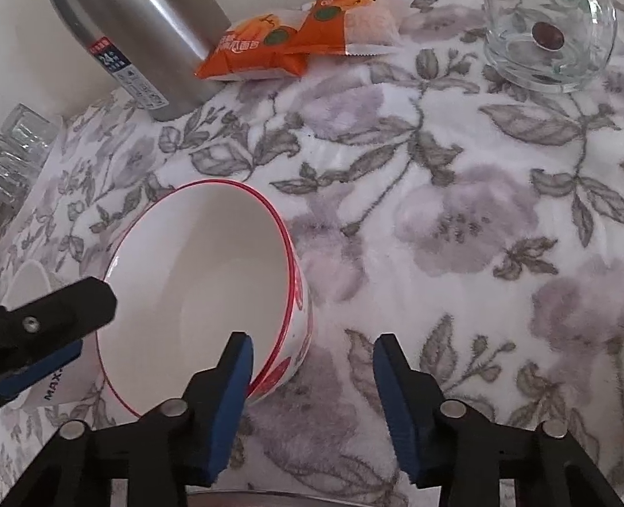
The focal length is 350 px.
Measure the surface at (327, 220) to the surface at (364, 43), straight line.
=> My estimate is 14.0 cm.
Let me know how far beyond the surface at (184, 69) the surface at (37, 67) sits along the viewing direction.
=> It's 11.8 cm deeper.
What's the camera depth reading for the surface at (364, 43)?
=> Around 22.3 cm.
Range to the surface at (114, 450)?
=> 6.4 cm or so.
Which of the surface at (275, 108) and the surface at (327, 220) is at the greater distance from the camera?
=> The surface at (275, 108) is the farther one.
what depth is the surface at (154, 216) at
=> It's about 17.4 cm away.
